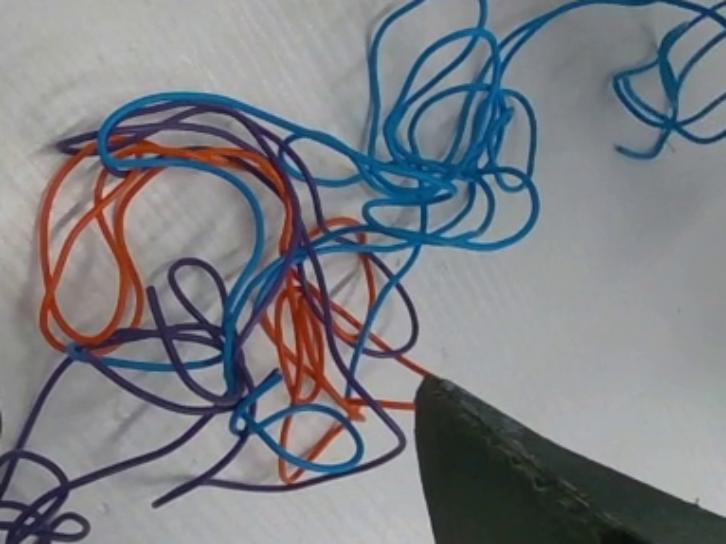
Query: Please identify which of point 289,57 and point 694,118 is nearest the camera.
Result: point 289,57
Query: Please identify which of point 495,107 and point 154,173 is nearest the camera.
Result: point 154,173
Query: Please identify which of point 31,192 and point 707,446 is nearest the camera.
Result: point 31,192
